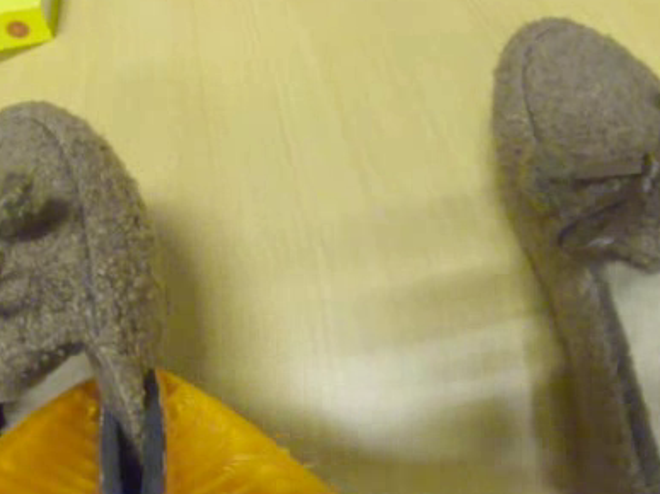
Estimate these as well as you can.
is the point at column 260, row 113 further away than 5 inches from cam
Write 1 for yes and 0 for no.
1
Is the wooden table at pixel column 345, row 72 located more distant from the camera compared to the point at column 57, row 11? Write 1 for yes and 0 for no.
0
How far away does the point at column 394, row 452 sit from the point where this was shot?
The z-distance from the camera to the point at column 394, row 452 is 8.0 inches.
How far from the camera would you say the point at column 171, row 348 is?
The estimated depth of the point at column 171, row 348 from the camera is 9.3 inches.
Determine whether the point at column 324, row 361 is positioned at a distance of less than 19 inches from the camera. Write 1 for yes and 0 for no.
1
